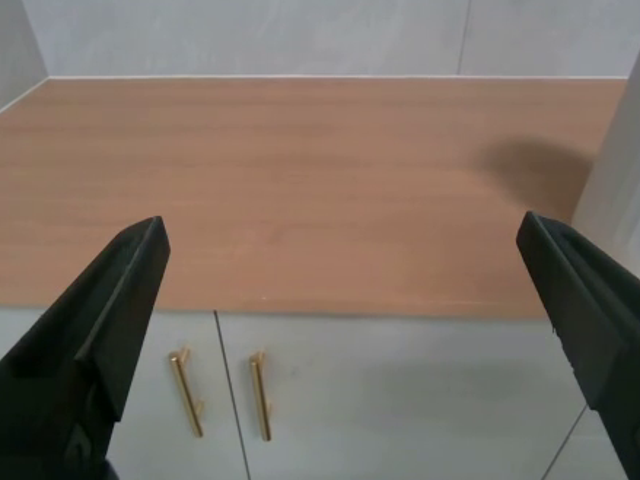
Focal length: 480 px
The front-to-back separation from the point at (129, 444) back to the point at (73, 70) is 276 millimeters.
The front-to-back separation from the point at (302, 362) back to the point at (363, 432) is 97 millimeters.
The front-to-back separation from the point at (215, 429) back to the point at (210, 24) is 257 millimeters.
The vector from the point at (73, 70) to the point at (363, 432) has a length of 838 millimeters.
